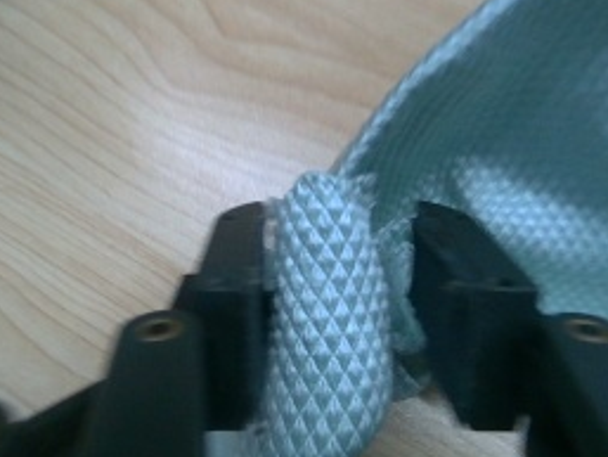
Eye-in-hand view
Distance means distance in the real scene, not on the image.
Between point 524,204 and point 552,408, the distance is 5.1 cm.
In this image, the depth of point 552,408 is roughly 6.4 cm.
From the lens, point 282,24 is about 17.3 cm away.
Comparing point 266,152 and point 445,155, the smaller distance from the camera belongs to point 445,155.
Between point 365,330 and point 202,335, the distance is 2.5 cm.
